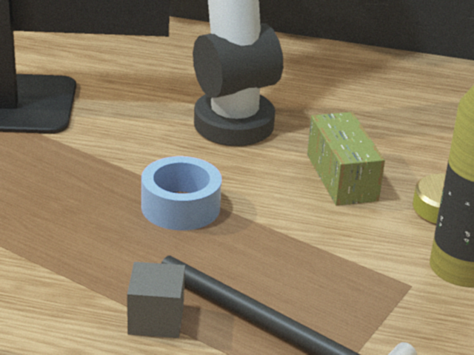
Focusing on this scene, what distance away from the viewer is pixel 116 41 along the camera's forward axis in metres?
1.903

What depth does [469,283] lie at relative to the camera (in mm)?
1378

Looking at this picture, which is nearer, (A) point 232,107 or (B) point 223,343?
(B) point 223,343

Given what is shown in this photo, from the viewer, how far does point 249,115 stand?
5.381ft

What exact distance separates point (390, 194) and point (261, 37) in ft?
0.963

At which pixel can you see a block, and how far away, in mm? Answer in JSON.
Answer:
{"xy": [155, 299], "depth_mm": 1244}

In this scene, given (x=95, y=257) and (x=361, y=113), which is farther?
(x=361, y=113)

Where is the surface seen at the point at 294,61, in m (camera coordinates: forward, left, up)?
(1.875, -0.098, 0.198)

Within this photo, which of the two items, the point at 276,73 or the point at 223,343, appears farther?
the point at 276,73

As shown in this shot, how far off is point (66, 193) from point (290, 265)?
33.3 cm

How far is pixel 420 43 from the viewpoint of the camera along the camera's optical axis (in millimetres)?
1916

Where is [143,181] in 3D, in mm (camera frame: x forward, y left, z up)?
(1455, 124, -5)

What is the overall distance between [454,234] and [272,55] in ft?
1.338

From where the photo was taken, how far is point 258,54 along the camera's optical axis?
158.4 centimetres

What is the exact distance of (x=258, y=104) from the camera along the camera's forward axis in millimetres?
1654

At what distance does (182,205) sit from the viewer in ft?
4.685

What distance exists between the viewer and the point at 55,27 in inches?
64.10

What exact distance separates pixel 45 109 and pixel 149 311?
1.735ft
